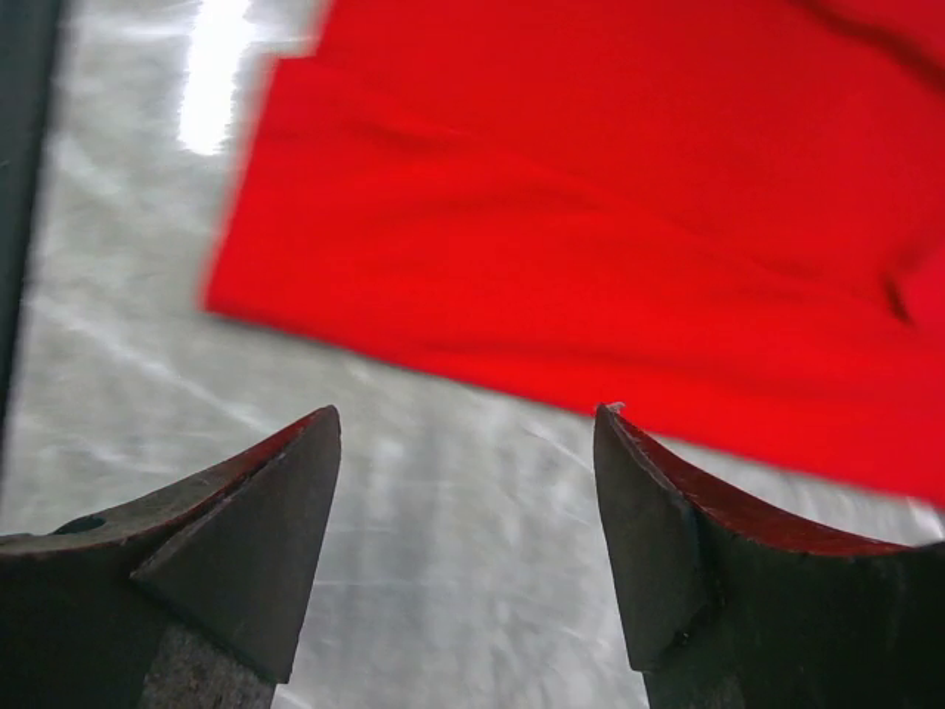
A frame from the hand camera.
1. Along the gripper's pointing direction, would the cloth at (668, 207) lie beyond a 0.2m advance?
no
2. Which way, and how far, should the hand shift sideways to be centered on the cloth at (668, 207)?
right by 0.083m
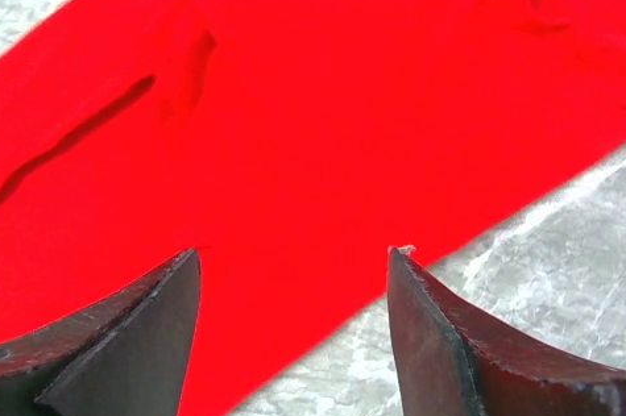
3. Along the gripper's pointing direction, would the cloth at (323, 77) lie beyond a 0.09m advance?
yes
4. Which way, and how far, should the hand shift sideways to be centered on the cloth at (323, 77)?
right by 0.012m
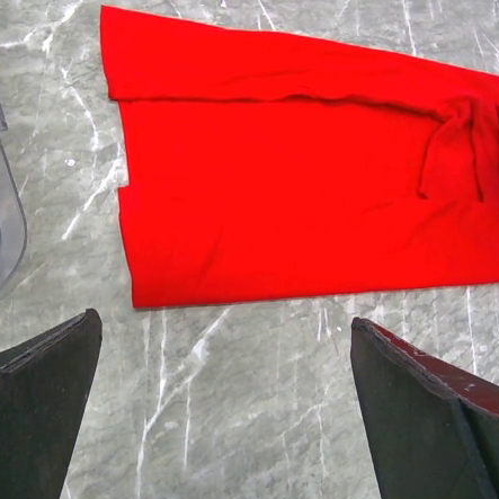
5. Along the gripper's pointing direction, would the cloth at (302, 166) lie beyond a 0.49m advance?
no
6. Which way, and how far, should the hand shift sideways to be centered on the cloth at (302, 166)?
right by 0.059m
